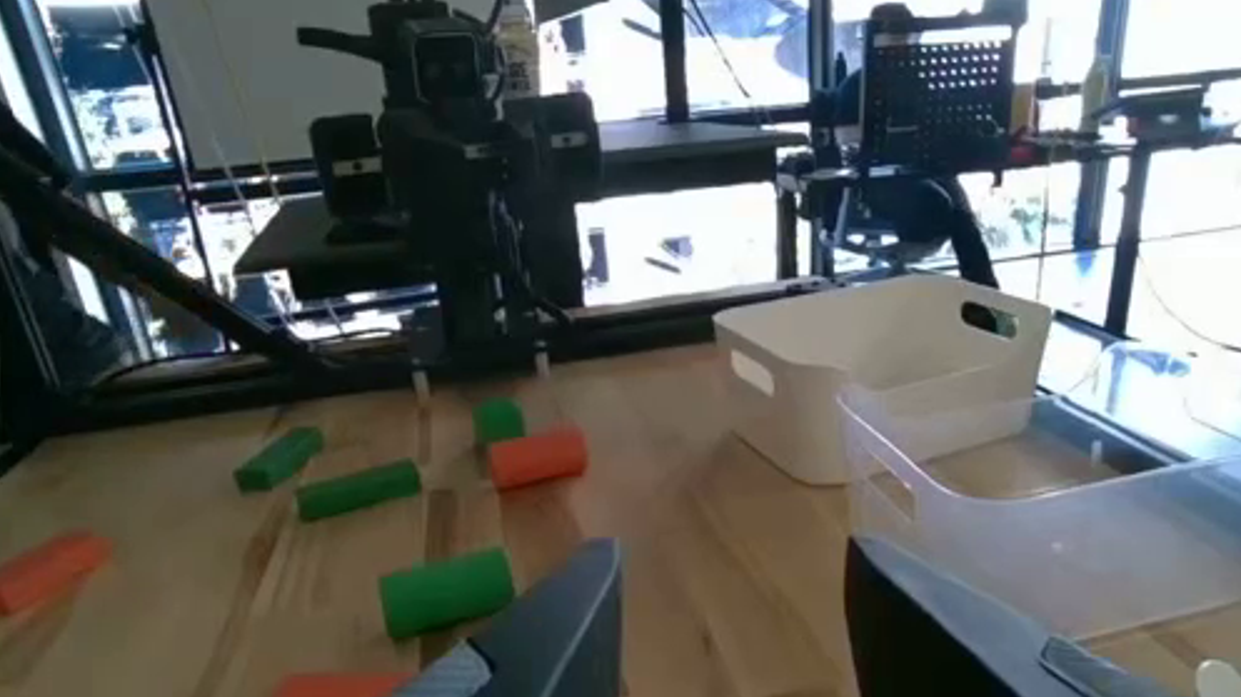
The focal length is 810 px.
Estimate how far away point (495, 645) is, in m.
0.07
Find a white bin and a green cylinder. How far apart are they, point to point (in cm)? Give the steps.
White bin: at (882, 336), depth ≈ 65.4 cm
Green cylinder: at (438, 593), depth ≈ 38.5 cm
Offset across the image ≈ 32.3 cm
Depth offset = 65.4 - 38.5 = 26.9 cm
Total distance = sqrt(offset across the image^2 + depth offset^2) = sqrt(32.3^2 + 26.9^2) = 42.0 cm
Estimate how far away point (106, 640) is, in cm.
40.1
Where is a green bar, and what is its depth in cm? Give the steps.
Position in the image: (278, 463)
Edges: (239, 487), (320, 433)
Span in pixels = sqrt((320 - 239)^2 + (487 - 433)^2) = 97 px
Real span ≈ 7.3 cm
Depth = focal length * real span / span in pixels = 810 * 7.3 / 97 = 61.0 cm
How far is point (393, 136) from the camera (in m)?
0.51
